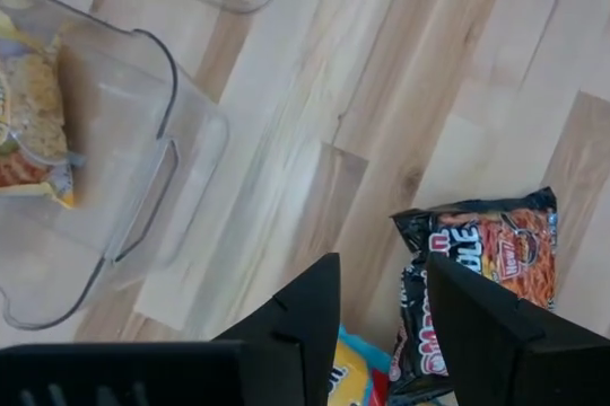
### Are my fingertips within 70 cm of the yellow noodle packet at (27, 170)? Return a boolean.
true

